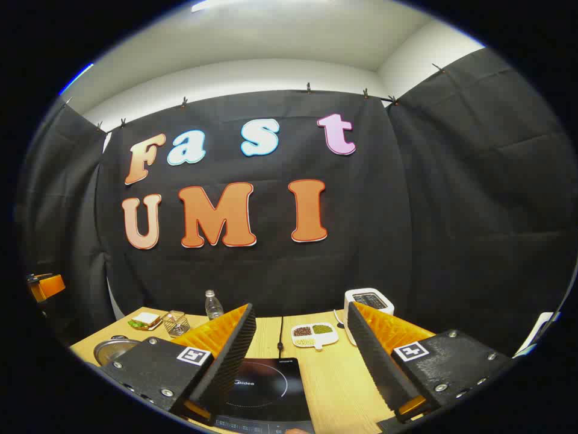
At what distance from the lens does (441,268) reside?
2.094 ft

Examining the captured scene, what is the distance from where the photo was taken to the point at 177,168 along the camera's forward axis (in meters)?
0.855

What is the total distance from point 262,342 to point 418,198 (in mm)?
998

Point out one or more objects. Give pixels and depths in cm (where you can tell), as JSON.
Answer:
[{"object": "sandwich", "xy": [144, 320]}, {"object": "black induction cooktop", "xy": [266, 389]}, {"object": "white appliance", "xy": [368, 299], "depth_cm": 50.3}]

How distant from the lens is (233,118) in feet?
3.022

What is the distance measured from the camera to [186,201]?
850 millimetres

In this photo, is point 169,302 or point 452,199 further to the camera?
point 169,302

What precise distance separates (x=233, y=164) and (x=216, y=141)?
195 millimetres

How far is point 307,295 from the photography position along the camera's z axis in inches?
33.43

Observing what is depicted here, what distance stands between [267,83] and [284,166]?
0.809m

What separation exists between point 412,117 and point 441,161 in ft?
1.226

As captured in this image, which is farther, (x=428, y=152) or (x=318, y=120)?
(x=318, y=120)

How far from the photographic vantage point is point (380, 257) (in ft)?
2.775

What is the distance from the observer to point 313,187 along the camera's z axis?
89.7cm

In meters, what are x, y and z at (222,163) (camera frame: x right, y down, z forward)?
(-0.332, -0.300, 0.890)

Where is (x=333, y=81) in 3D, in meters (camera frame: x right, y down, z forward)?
(0.322, -1.187, 1.103)

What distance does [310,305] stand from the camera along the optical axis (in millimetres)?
844

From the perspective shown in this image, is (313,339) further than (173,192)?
No
